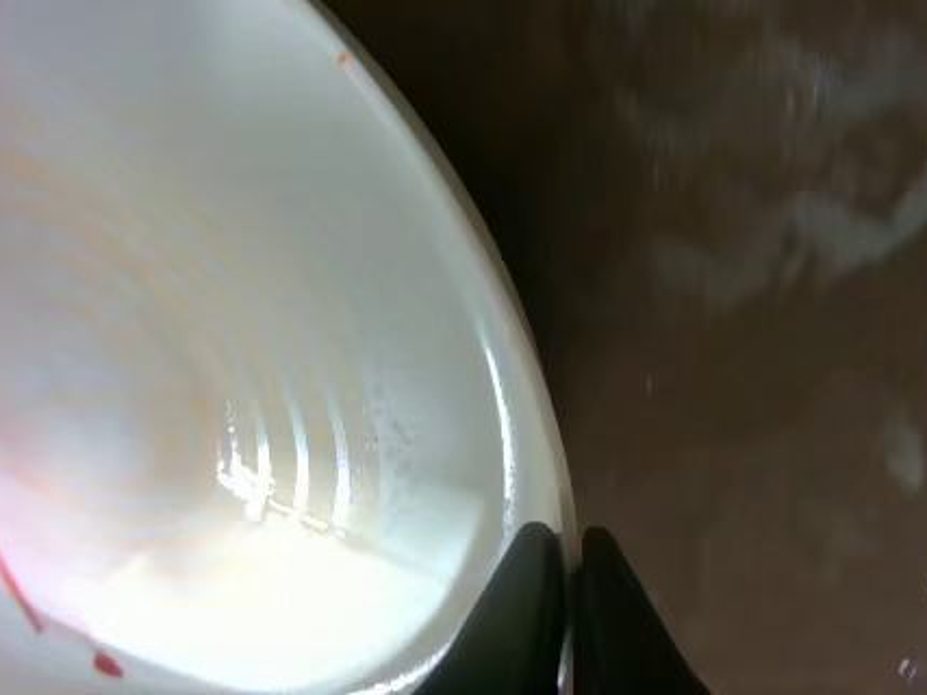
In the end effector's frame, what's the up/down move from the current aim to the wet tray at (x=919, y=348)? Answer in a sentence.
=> The wet tray at (x=919, y=348) is 1.1 inches up.
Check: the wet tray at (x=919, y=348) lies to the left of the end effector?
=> no
